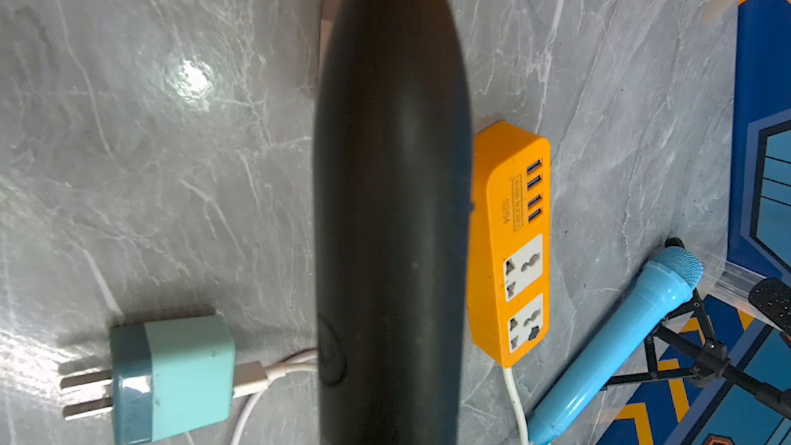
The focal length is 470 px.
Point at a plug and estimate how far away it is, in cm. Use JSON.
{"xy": [174, 379], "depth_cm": 18.3}
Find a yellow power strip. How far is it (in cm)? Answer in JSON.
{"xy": [513, 156], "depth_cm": 24.4}
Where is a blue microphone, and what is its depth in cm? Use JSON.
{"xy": [670, 275], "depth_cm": 45.5}
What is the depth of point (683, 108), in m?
0.40
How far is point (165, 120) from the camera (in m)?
0.17
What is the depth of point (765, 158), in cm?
53.8
